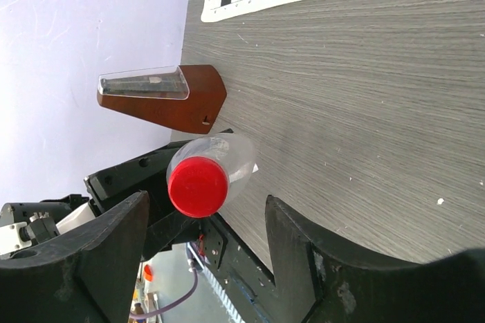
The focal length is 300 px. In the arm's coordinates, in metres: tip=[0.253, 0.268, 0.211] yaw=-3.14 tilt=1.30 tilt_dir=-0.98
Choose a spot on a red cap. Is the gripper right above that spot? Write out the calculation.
Red cap: pixel (197, 187)
Where the gripper would land: (422, 194)
Gap right in the image ≈ -0.004 m
Gap up in the image ≈ 0.006 m
Image right, in the arm's axes = (cos(yaw), sin(yaw)) = (cos(-3.14), sin(-3.14)) = (-1.000, -0.002)
Image up, in the arm's axes = (-sin(yaw), cos(yaw)) = (0.002, -1.000)
Move = gap right × image right + gap up × image up = -0.004 × (-1.000, -0.002) + 0.006 × (0.002, -1.000) = (0.004, -0.006) m
Target = tip + move = (0.253, 0.268) + (0.004, -0.006) = (0.257, 0.262) m
Length of the move = √(0.004² + (-0.006)²) = 0.007 m
Lined up (within 0.02 m)? 0.007 < 0.02, so yes
